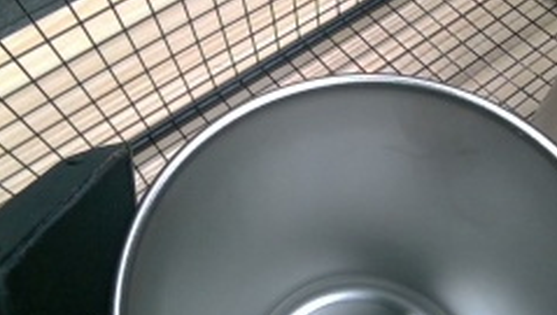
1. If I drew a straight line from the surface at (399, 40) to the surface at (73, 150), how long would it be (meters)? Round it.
About 0.17 m, straight-line.
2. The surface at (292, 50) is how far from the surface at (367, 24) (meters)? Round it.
Best guess: 0.04 m.
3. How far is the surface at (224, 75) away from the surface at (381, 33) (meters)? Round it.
Estimated: 0.08 m.
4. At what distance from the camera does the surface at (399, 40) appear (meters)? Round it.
It's about 0.26 m away.
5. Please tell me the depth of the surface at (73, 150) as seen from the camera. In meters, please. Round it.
Approximately 0.25 m.
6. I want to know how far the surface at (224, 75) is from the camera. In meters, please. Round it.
The surface at (224, 75) sits about 0.26 m away.
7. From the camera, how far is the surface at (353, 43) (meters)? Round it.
Close to 0.26 m.
